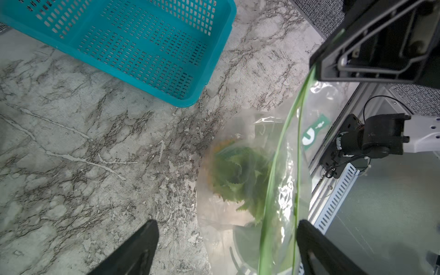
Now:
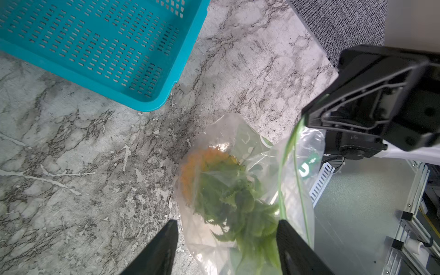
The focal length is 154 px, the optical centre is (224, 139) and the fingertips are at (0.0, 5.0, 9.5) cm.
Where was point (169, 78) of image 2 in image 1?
[201, 79]
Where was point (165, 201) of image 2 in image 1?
[192, 191]
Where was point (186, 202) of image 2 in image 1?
[210, 193]
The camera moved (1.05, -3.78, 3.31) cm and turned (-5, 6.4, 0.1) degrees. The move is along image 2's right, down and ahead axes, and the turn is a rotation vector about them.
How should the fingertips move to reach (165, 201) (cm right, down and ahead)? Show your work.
Match in image 1: (192, 191)
Lens distortion: small
Without the rotation = (192, 191) rotated by (5, -6.4, -0.1) degrees = (175, 178)
Disparity in y = 178 - 201 = -23 px
Pixels from centre = 178 - 139 = 39 px
Depth = (focal length * move down - pixels from centre * move ahead) / disparity = (154 * (-3.78) - 39 * 3.31) / (-23) = (-582.12 - 129.09) / (-23) = -711.21 / (-23) = 30.9 cm
Right of the camera ≈ -11.9 cm
Down from the camera ≈ 11.6 cm
Offset = (right, down, depth) - fingertips = (-11.9, 11.6, 30.9) - (0.0, 5.0, 9.5) = (-11.9, 6.6, 21.4) cm
Is that point where the fingertips would close? no
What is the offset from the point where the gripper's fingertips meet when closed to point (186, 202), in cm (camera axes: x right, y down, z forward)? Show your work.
Match in image 1: (210, 193)
Lens distortion: small
Without the rotation = (210, 193) rotated by (5, -6.4, -0.1) degrees = (193, 179)
Disparity in y = 179 - 202 = -23 px
Pixels from centre = 179 - 139 = 40 px
Depth = (focal length * move down - pixels from centre * move ahead) / disparity = (154 * (-3.78) - 40 * 3.31) / (-23) = (-582.12 - 132.4) / (-23) = -714.52 / (-23) = 31.1 cm
Right of the camera ≈ -7.7 cm
Down from the camera ≈ 11.9 cm
Offset = (right, down, depth) - fingertips = (-7.7, 11.9, 31.1) - (0.0, 5.0, 9.5) = (-7.7, 6.9, 21.6) cm
Is that point where the fingertips would close? no
